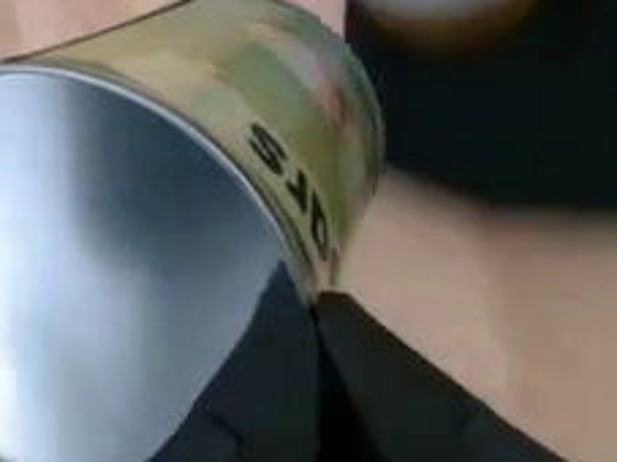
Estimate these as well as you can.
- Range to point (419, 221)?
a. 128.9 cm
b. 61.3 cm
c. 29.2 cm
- c
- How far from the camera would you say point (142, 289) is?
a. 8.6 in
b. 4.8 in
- b
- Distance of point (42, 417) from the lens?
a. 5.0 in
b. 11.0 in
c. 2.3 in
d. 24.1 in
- a
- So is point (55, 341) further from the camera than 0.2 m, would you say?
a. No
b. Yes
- a
